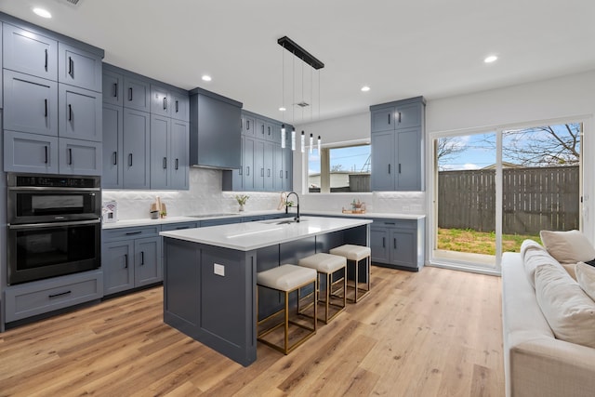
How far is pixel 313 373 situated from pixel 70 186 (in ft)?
9.83

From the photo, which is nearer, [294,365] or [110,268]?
[294,365]

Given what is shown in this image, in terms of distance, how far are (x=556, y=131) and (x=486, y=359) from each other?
3.63m

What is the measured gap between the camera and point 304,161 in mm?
6617

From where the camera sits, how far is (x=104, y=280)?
10.6 feet

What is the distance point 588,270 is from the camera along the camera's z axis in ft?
4.49

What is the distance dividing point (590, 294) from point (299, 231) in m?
1.91

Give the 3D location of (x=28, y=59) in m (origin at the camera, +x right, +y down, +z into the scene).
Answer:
(-2.56, -1.33, 2.69)

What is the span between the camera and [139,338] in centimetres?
242

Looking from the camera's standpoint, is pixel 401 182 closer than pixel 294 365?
No

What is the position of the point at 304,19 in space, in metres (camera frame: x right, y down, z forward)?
(0.06, -1.66, 2.60)

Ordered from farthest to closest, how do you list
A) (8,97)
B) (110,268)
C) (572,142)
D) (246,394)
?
(572,142), (110,268), (8,97), (246,394)

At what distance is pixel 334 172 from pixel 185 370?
16.1 feet

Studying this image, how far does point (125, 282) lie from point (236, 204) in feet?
8.42

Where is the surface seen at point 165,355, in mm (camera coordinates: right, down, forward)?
(-1012, 1209, 2172)

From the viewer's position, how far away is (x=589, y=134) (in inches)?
147

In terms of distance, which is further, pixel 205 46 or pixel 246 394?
pixel 205 46

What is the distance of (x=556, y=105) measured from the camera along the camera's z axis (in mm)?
3889

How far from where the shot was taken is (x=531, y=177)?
417 cm

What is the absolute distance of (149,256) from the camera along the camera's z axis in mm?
3652

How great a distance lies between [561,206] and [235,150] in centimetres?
505

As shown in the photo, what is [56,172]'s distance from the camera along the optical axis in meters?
2.84

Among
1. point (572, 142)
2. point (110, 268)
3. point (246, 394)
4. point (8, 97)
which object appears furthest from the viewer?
point (572, 142)
